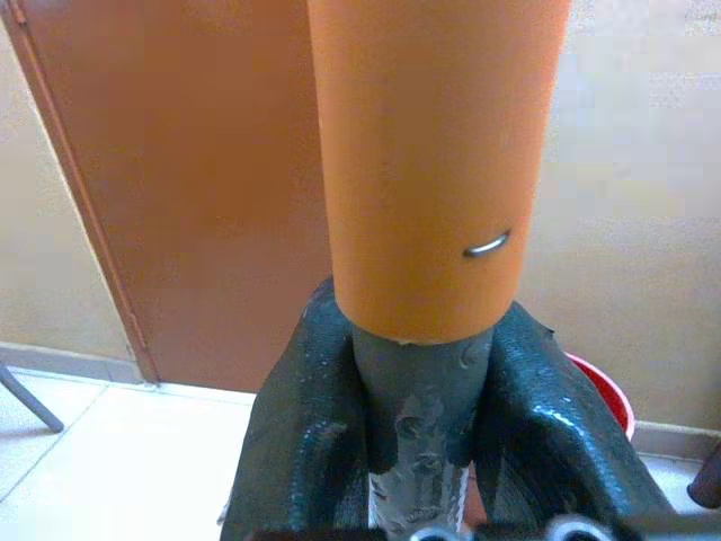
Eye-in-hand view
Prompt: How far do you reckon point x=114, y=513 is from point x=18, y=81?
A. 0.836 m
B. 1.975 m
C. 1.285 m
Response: A. 0.836 m

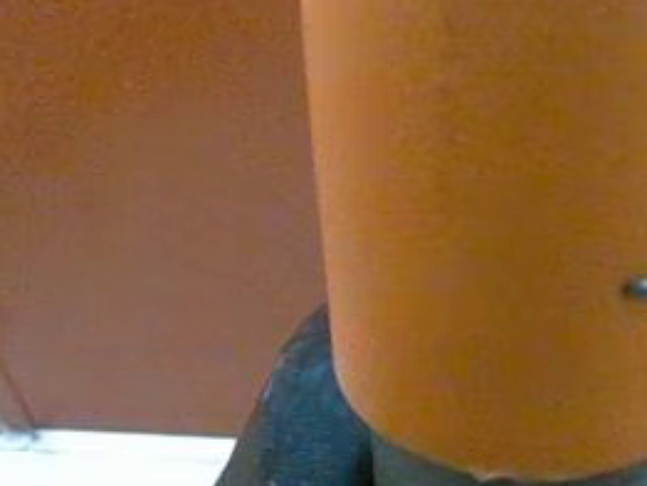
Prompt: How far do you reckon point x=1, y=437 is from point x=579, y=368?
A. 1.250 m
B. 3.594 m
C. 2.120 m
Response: A. 1.250 m

